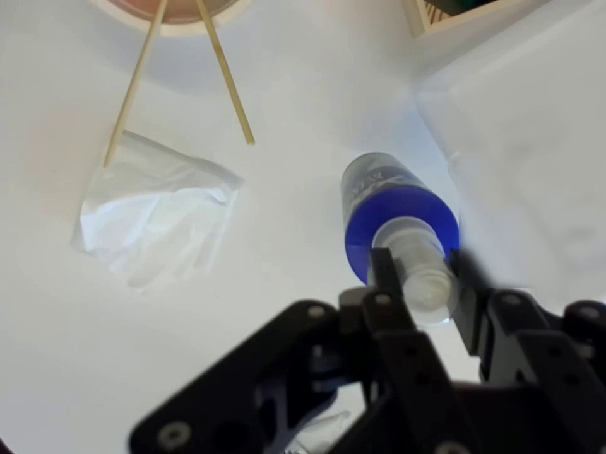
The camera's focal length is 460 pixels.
Find the depth of the crumpled white tissue located at (x=157, y=212). 15.6 inches
camera to point (x=226, y=34) distance pls 14.3 inches
Depth to point (x=574, y=287), please. 10.8 inches
What distance is point (x=47, y=22) from the camera at? 14.7 inches
Give me the depth of point (x=272, y=62). 14.4 inches
